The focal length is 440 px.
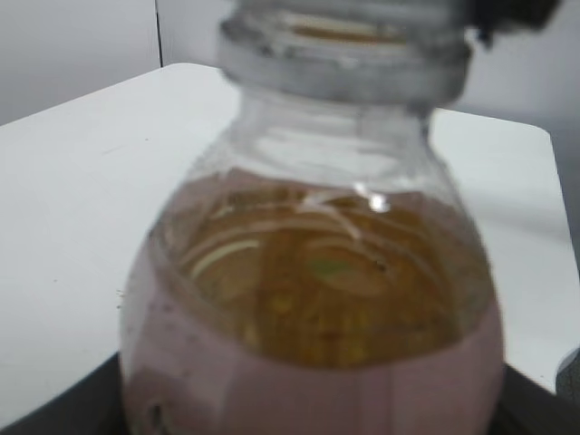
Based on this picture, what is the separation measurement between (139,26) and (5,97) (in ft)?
0.789

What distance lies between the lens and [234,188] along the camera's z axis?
0.408 metres

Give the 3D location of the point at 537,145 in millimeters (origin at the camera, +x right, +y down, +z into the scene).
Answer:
(295, -68, 535)

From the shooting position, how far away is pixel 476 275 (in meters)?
0.327

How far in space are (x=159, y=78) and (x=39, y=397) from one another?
1.741 ft

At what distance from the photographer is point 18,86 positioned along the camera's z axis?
57.4cm

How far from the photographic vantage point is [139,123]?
1.718ft

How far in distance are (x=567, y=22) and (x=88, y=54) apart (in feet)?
2.075

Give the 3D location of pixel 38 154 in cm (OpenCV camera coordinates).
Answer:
(-24.8, -4.8, 44.5)

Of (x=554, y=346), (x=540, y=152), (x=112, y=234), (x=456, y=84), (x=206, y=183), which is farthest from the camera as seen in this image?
(x=456, y=84)

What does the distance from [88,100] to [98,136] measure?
11.8 cm

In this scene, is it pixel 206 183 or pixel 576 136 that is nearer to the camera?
pixel 206 183

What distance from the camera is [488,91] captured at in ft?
1.993

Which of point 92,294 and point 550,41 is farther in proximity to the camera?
point 550,41

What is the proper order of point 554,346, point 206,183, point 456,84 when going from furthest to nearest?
point 456,84
point 206,183
point 554,346

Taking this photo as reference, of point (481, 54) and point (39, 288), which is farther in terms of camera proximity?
point (481, 54)

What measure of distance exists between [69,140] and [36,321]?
259 mm

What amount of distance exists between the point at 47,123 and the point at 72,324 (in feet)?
1.063

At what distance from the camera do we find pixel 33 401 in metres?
0.225

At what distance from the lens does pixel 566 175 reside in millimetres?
611

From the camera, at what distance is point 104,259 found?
0.318 meters

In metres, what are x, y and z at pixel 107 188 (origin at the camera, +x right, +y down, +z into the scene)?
(-0.163, -0.013, 0.400)

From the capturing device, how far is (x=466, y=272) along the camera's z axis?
33.0 centimetres
